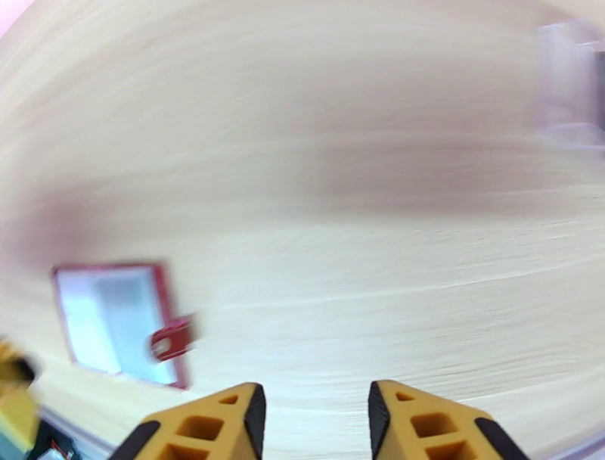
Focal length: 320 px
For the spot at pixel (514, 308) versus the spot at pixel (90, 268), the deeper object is the spot at pixel (90, 268).
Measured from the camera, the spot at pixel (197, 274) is 21.2 centimeters away.
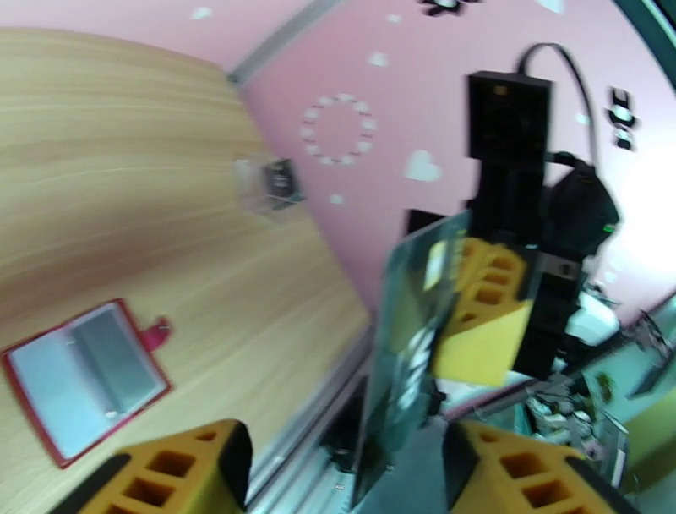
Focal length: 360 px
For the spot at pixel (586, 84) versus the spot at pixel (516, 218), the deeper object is the spot at pixel (586, 84).
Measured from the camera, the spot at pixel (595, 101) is 53.2 centimeters away.
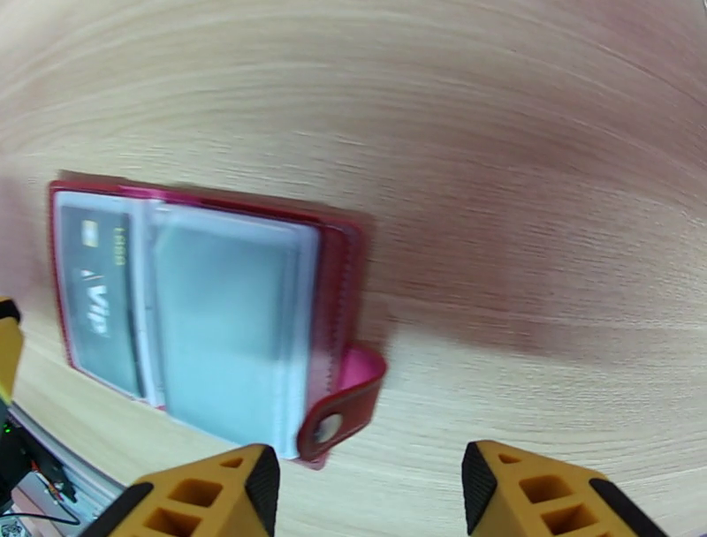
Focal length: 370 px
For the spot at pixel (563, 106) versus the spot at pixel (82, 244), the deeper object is the spot at pixel (82, 244).
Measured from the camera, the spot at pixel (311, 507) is 15.9 centimeters away.
